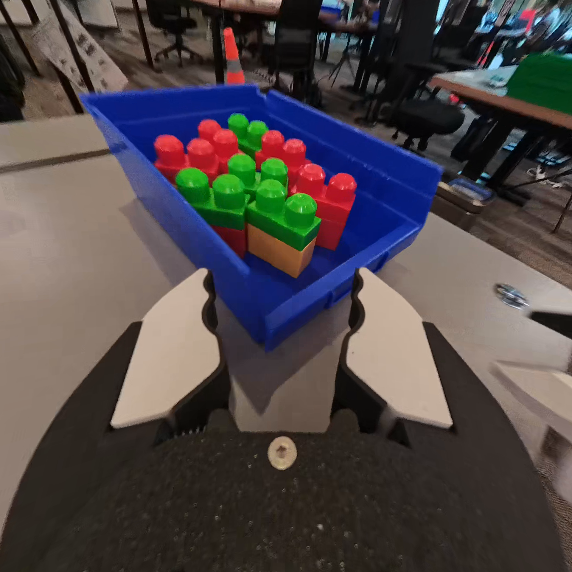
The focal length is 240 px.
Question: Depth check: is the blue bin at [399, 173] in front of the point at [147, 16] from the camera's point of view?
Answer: Yes.

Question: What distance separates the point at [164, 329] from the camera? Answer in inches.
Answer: 3.3 in.

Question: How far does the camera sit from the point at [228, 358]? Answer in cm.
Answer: 19.0 cm.

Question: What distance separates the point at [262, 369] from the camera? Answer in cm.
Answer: 18.8 cm.

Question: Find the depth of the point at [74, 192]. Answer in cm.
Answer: 30.1 cm.

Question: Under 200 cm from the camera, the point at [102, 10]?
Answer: No.

